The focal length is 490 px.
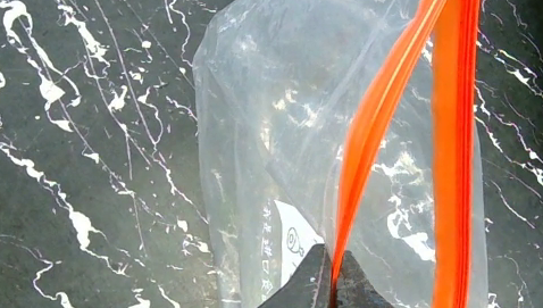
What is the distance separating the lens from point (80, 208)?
0.365 metres

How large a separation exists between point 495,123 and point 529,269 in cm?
13.2

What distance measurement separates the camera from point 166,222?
365 millimetres

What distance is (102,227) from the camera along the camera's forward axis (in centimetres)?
36.1

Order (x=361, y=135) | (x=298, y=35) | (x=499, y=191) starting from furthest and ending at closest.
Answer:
(x=298, y=35), (x=499, y=191), (x=361, y=135)

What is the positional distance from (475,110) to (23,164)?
1.209 ft

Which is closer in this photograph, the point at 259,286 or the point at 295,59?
the point at 259,286

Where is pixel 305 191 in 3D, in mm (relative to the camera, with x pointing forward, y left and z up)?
(386, -28, -30)

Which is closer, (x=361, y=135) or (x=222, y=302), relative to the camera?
(x=361, y=135)

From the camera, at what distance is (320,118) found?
1.347 feet

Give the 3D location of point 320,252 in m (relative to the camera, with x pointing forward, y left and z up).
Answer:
(0.137, -0.014, -0.028)

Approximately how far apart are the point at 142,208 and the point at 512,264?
0.959 ft

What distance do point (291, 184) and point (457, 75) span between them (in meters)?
0.261

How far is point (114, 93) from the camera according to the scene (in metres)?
0.401

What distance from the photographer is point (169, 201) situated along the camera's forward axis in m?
0.371

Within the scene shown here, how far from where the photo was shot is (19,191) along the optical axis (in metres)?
0.367

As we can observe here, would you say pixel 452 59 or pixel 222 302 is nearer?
pixel 452 59

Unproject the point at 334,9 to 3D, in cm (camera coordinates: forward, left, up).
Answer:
(44.4, -5.8, 12.7)

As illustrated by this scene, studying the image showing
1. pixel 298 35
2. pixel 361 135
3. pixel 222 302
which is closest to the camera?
pixel 361 135

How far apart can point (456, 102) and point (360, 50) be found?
0.308 metres

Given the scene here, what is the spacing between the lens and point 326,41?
1.420 ft

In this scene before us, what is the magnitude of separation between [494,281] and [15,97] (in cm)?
39.2

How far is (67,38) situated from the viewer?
41.5cm
